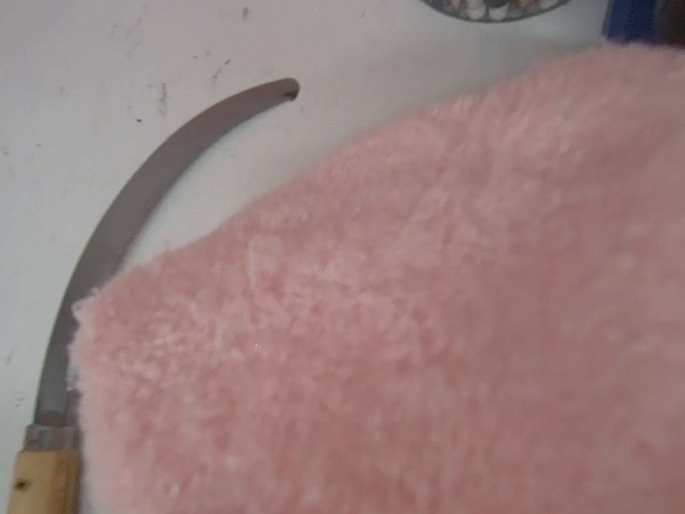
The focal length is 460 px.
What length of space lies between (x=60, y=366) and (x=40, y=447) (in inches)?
1.34

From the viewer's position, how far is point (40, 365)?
0.183m

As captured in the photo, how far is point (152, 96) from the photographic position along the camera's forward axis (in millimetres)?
219

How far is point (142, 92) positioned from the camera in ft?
0.725

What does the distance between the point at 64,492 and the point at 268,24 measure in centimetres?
20.2

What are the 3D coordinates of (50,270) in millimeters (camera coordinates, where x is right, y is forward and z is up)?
(-133, 197, -6)

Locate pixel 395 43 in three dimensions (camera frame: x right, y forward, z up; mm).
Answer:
(20, 205, 82)

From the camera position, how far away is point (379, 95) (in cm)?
19.8

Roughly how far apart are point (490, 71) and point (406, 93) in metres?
0.032

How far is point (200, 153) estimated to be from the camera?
0.667ft

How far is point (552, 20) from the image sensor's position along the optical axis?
0.641ft

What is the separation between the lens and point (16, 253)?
0.203 metres

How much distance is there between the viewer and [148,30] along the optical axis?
233mm

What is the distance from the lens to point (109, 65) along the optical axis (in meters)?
0.230

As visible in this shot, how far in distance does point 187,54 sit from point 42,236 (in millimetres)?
105

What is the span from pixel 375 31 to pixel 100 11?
0.149m

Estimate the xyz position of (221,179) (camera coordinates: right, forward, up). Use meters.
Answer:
(-0.053, 0.197, 0.030)
